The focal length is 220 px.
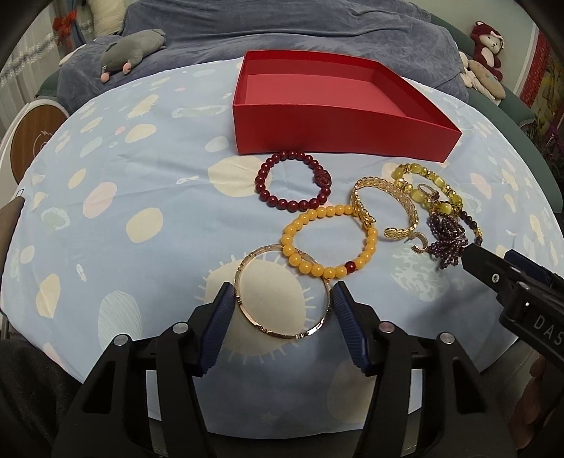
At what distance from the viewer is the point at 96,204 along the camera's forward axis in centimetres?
15.4

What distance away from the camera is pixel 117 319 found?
0.343ft

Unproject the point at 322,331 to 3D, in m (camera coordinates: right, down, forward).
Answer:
(0.023, 0.058, 0.112)

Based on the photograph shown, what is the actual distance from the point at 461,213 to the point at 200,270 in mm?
236

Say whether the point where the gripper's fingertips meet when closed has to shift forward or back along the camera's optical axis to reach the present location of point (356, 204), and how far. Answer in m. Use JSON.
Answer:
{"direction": "forward", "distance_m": 0.019}

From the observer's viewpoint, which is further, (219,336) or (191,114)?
(191,114)

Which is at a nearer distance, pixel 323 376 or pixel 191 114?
pixel 323 376

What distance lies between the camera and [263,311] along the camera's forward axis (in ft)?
0.385

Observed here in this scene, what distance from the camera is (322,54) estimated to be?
27.9 centimetres

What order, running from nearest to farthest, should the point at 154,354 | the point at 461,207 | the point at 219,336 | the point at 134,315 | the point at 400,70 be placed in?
the point at 154,354, the point at 219,336, the point at 134,315, the point at 461,207, the point at 400,70

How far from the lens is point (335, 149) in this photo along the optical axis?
188mm

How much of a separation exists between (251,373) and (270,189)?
5.04 inches

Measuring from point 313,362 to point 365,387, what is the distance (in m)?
0.036

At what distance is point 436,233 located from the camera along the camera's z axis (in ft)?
0.491

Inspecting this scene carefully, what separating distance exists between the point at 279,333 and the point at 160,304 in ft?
0.246

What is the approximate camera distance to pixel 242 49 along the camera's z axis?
646 mm

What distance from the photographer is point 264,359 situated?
103 millimetres

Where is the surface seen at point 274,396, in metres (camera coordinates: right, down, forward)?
(-0.004, 0.090, 0.091)

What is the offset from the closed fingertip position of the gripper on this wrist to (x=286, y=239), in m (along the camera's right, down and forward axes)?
(0.003, -0.028, 0.007)

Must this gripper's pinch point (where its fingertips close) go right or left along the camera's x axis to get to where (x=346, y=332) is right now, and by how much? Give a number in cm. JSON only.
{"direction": "right", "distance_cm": 3.0}

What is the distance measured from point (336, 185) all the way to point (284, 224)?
0.057 metres

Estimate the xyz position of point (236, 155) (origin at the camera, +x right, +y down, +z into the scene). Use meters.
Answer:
(-0.041, -0.066, 0.186)

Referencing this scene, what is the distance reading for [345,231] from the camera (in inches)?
5.83

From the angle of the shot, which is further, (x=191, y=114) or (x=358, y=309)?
(x=191, y=114)

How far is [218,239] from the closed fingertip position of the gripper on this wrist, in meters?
0.052

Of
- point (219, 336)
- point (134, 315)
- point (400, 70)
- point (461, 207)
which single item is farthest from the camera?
point (400, 70)

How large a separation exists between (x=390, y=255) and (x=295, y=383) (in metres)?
0.104
